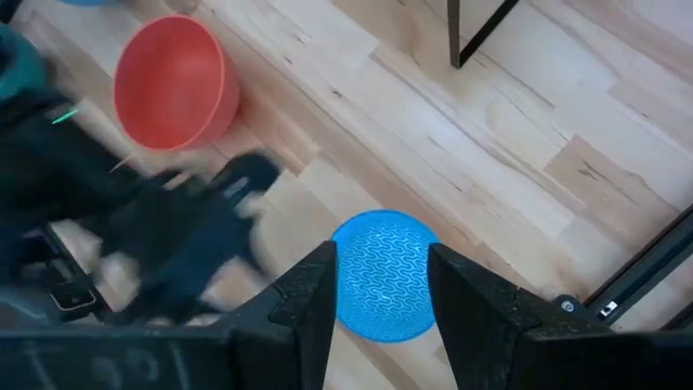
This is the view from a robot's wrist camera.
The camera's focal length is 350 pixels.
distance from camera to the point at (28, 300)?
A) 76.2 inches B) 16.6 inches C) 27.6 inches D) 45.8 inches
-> B)
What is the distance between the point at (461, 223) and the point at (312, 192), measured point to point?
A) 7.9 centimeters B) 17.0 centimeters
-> B)
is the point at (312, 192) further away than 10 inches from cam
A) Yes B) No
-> A)
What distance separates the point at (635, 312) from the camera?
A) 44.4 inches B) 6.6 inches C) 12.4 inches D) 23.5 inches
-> C)
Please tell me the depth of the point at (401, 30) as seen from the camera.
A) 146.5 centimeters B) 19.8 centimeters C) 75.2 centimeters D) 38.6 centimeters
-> D)
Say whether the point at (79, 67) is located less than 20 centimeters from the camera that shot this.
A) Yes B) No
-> B)
